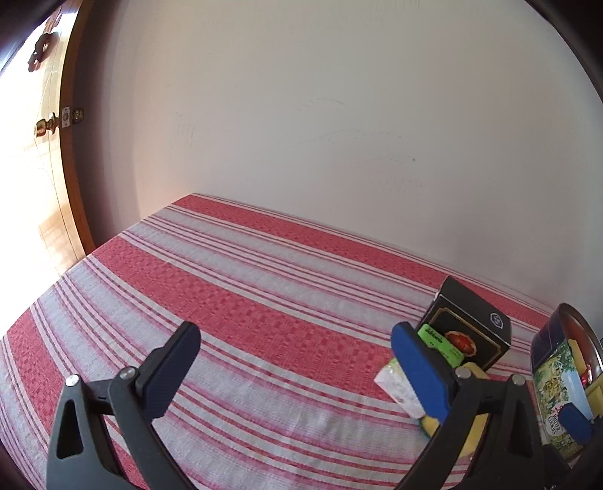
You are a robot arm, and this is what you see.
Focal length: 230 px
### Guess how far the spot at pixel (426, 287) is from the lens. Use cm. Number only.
26.6

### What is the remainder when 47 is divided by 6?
The remainder is 5, because 6 multiplied by 7 is 42.

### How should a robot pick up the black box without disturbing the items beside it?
It should grip the box gently by its opposite sides and lift it straight up, away from the items next to it.

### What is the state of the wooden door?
The wooden door is open.

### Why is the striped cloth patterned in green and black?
The striped cloth is not green and black; its stripes are red or pink and whitish.

